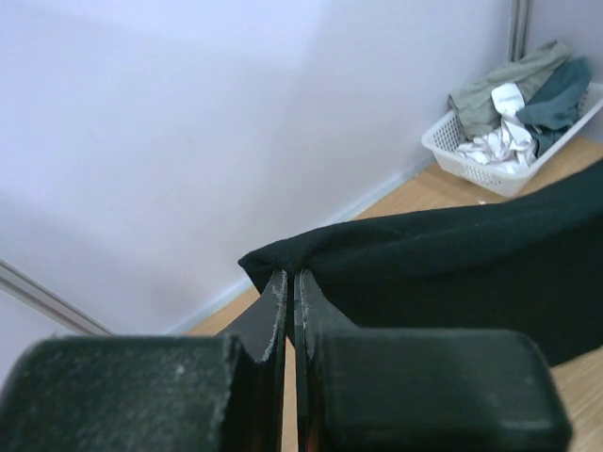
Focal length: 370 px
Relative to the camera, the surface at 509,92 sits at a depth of 34 in.
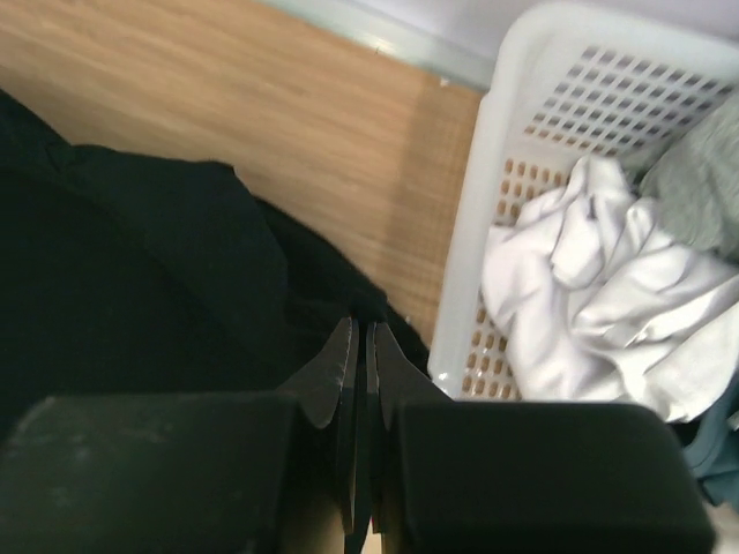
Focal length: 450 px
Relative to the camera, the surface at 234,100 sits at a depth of 12 in.
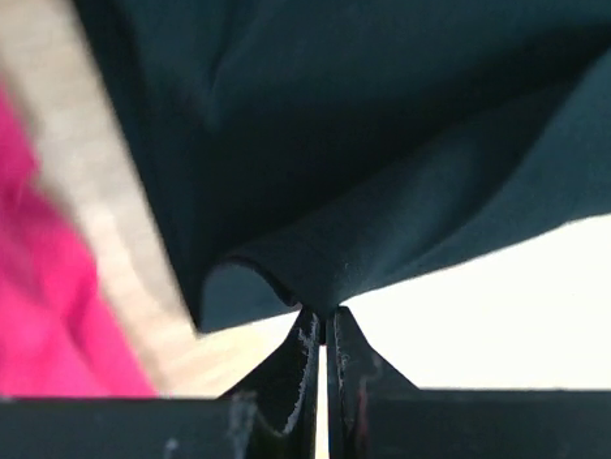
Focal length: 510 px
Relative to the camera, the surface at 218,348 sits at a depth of 10 in.
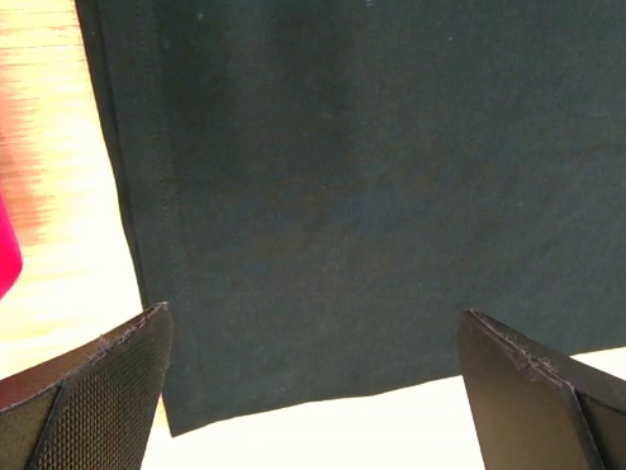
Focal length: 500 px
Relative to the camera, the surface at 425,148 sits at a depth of 9 in.
